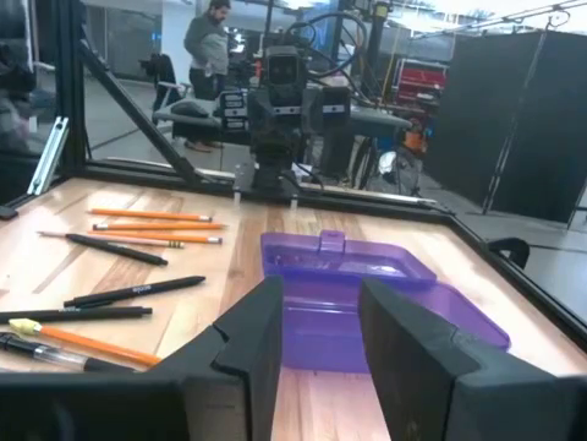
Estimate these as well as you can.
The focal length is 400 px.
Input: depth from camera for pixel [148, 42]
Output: 14 ft
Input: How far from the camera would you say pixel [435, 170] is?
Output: 16 ft
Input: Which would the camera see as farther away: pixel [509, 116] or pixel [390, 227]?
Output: pixel [509, 116]
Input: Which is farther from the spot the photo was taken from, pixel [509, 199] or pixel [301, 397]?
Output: pixel [509, 199]
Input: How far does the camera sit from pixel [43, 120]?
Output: 3 ft
